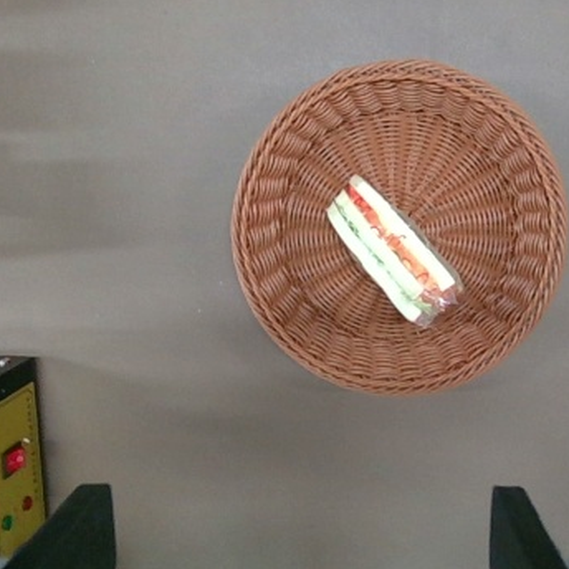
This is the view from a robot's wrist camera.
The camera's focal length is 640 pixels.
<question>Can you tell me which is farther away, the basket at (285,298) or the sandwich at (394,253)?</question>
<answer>basket</answer>
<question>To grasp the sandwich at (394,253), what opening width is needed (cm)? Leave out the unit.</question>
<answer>5.3</answer>
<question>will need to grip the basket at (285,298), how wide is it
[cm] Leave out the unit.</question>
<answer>29.4</answer>
